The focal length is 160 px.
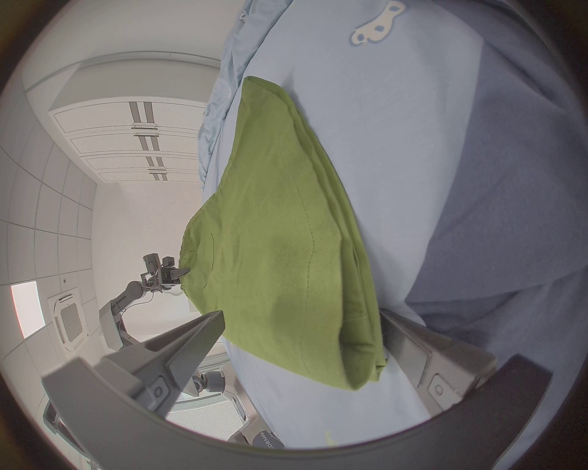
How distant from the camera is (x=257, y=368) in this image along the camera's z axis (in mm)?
229

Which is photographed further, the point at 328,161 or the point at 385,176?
the point at 328,161

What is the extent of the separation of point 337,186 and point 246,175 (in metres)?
0.13

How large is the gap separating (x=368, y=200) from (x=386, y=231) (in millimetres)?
18

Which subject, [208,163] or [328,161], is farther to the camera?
[208,163]

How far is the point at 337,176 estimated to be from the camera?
0.09m

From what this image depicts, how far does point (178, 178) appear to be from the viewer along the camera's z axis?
1878mm

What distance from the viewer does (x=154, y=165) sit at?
1.42 meters

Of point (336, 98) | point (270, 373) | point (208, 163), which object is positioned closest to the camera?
point (336, 98)

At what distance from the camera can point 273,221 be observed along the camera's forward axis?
0.13 meters

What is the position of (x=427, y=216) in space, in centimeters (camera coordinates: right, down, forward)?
(5.1, -0.7, 4.9)

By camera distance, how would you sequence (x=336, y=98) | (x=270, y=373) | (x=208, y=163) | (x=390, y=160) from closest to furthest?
(x=390, y=160)
(x=336, y=98)
(x=270, y=373)
(x=208, y=163)

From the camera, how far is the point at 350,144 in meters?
0.08

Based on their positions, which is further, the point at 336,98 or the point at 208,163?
the point at 208,163

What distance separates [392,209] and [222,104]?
62.1 centimetres

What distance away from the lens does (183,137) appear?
1133mm

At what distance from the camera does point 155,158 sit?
50.84 inches

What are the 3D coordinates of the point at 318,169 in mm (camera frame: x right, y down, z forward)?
(16, -44, 99)

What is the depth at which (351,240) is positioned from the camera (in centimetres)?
8.4

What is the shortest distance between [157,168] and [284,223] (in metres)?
2.32

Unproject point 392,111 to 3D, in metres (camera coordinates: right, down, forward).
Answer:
(0.047, -0.058, 0.055)

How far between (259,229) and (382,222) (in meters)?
0.11

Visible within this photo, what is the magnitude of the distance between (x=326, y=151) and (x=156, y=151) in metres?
1.99
